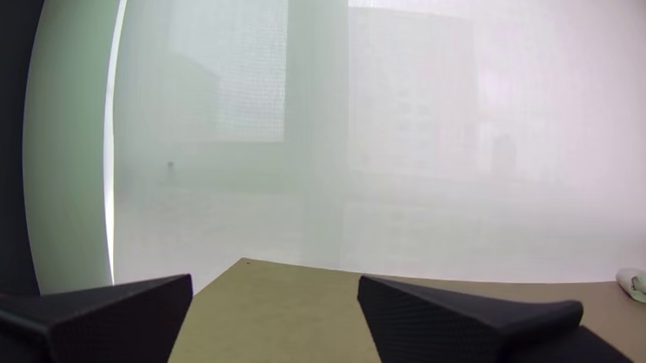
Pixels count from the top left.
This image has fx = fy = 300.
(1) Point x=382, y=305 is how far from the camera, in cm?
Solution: That's 9.2 centimetres.
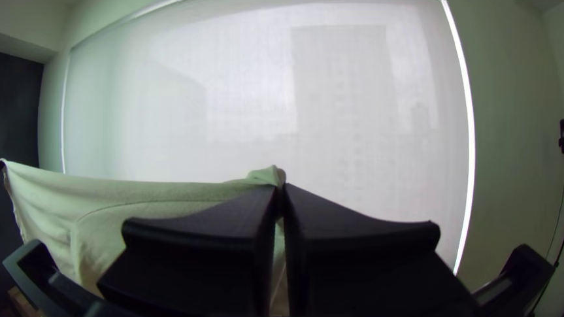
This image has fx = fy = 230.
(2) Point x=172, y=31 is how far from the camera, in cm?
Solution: That's 65.4 centimetres.
